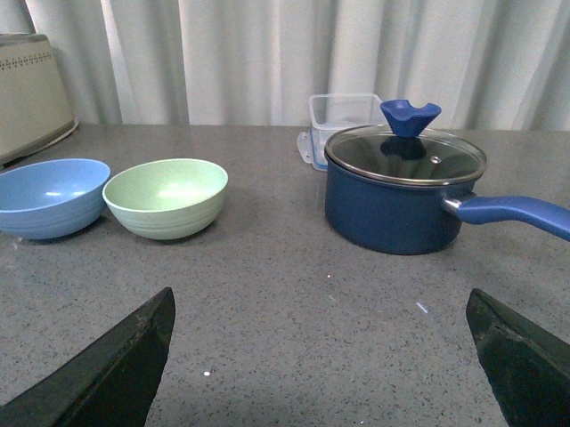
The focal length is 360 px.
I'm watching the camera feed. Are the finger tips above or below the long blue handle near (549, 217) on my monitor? below
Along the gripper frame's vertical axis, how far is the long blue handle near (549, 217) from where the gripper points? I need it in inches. down by 2.3 inches
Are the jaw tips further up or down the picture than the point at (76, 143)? down
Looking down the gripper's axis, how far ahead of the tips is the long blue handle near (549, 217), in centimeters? about 14.8 centimeters
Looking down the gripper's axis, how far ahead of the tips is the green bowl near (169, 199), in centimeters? about 32.2 centimeters
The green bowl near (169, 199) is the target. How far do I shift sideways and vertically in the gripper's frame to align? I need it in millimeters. left by 155 millimeters and down by 135 millimeters
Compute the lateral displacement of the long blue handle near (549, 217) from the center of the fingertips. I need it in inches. right by 7.3 inches
